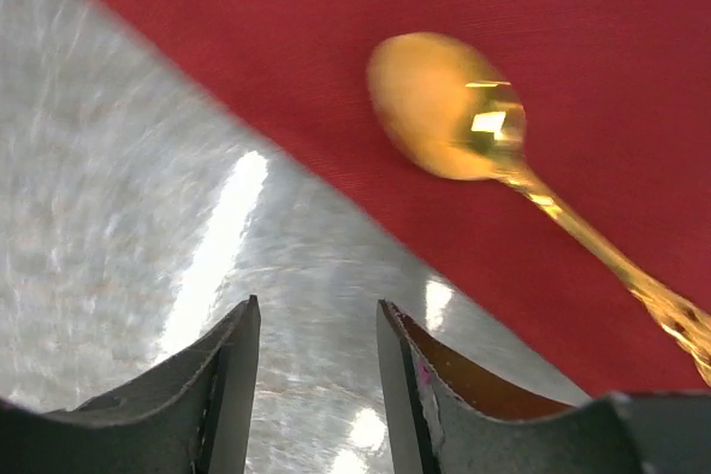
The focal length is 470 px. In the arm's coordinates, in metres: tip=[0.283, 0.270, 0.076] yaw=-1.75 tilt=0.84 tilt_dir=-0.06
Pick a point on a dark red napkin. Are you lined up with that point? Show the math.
Dark red napkin: pixel (599, 41)
Where the gripper would land if lowered straight down: (337, 289)
Offset right in the image ≈ 0.107 m
Offset up in the image ≈ 0.101 m
Image right, in the arm's axes = (cos(yaw), sin(yaw)) = (cos(-1.75), sin(-1.75)) = (-0.178, -0.984)
Image up, in the arm's axes = (-sin(yaw), cos(yaw)) = (0.984, -0.178)
Move = offset right × image right + offset up × image up = 0.107 × (-0.178, -0.984) + 0.101 × (0.984, -0.178) = (0.080, -0.123) m
New position = tip + move = (0.283, 0.270) + (0.080, -0.123) = (0.363, 0.147) m
Distance to move = √(0.080² + (-0.123)²) = 0.147 m
Lined up (within 0.02 m)? 0.147 ≥ 0.02, so no
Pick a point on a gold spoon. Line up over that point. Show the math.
Gold spoon: pixel (448, 107)
Where the gripper would land if lowered straight down: (337, 289)
Offset right in the image ≈ 0.043 m
Offset up in the image ≈ 0.069 m
Image right, in the arm's axes = (cos(yaw), sin(yaw)) = (cos(-1.75), sin(-1.75)) = (-0.178, -0.984)
Image up, in the arm's axes = (-sin(yaw), cos(yaw)) = (0.984, -0.178)
Move = offset right × image right + offset up × image up = 0.043 × (-0.178, -0.984) + 0.069 × (0.984, -0.178) = (0.060, -0.055) m
New position = tip + move = (0.283, 0.270) + (0.060, -0.055) = (0.343, 0.215) m
Distance to move = √(0.060² + (-0.055)²) = 0.081 m
Lined up to begin with (within 0.02 m)? 0.081 ≥ 0.02, so no
